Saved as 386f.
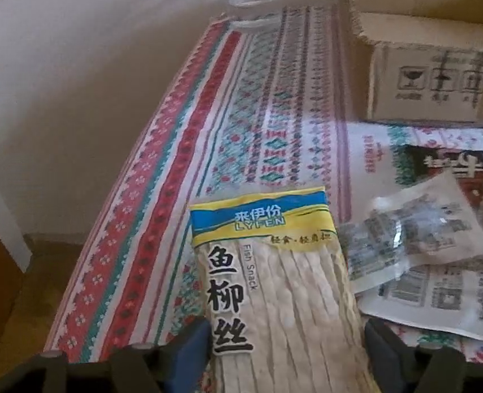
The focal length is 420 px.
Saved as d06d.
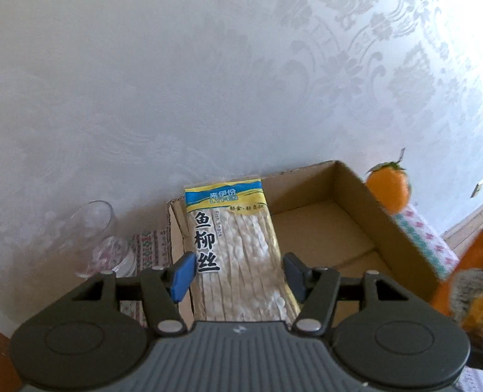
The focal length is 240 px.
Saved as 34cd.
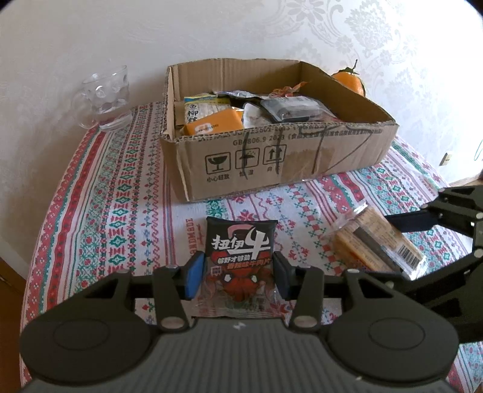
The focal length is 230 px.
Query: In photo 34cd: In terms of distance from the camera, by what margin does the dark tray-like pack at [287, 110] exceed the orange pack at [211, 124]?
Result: Around 3.8 cm deeper.
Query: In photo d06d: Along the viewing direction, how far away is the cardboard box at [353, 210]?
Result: Roughly 30.9 cm.
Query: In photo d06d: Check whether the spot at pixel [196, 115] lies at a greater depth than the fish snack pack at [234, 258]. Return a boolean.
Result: True
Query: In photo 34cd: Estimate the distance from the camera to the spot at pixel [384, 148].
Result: Depth: 22.0 cm.
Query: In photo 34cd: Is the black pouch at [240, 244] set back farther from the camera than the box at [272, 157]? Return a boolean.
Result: False
